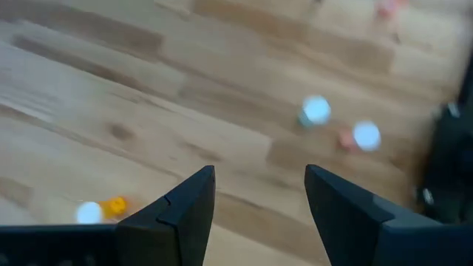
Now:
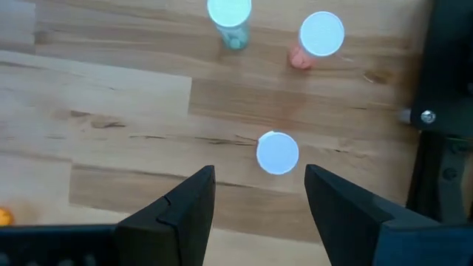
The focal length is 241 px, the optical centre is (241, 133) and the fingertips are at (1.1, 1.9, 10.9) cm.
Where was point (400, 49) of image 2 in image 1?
[413, 147]
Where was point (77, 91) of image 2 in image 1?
[193, 131]
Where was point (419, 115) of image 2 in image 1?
[421, 191]
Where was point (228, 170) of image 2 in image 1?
[286, 206]
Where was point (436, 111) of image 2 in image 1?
[432, 191]
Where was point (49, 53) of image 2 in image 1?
[185, 104]
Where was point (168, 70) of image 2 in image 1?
[258, 130]
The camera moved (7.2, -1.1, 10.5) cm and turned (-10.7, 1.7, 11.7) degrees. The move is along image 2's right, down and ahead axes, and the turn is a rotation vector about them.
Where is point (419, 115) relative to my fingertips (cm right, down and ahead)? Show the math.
Same point in image 1: (421, 191)
Lens distortion: small
Without the rotation = (421, 191) rotated by (10.7, -1.7, -11.7) degrees = (411, 109)
Disparity in x = 411 - 419 = -8 px, too small to triangulate
Depth ≈ 18.2 cm
Right of the camera ≈ 13.6 cm
Down from the camera ≈ -1.3 cm
Offset = (right, down, depth) - fingertips = (13.6, -1.3, 18.2) - (1.1, 1.9, 10.9) = (12.5, -3.2, 7.3) cm
Between the fingers? no
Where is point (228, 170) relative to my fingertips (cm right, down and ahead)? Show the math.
Same point in image 1: (286, 206)
Lens distortion: small
Without the rotation = (286, 206) rotated by (10.7, -1.7, -11.7) degrees = (286, 150)
Disparity in x = 286 - 228 = 58 px
Pixels from centre = 286 - 241 = 45 px
Depth = (focal length · move right - pixels from centre · move ahead) / disparity = (241 · 7.2 - 45 · 10.5) / 58 = (1735.2 - 472.5) / 58 = 1262.7 / 58 = 21.8 cm
Right of the camera = (x - centre x) · depth / focal length = (228 - 241) · 21.8 / 241 = -1.2 cm
Down from the camera = (y - centre y) · depth / focal length = (170 - 133) · 21.8 / 241 = 3.3 cm
Offset = (right, down, depth) - fingertips = (-1.2, 3.3, 21.8) - (1.1, 1.9, 10.9) = (-2.3, 1.4, 10.9) cm
Between the fingers? no
